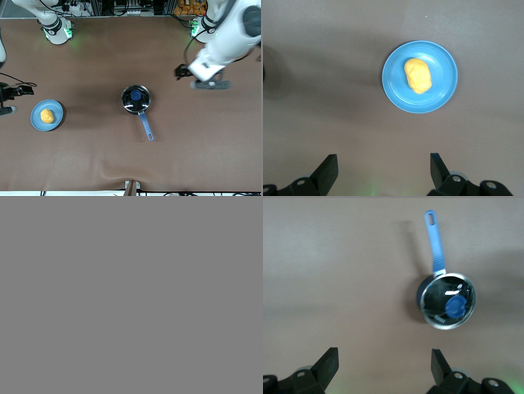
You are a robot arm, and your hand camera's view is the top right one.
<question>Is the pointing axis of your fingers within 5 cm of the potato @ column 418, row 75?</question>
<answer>no</answer>
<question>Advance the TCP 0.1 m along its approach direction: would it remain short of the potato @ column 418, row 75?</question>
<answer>yes</answer>
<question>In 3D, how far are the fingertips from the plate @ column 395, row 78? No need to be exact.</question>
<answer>Close to 30 cm.</answer>
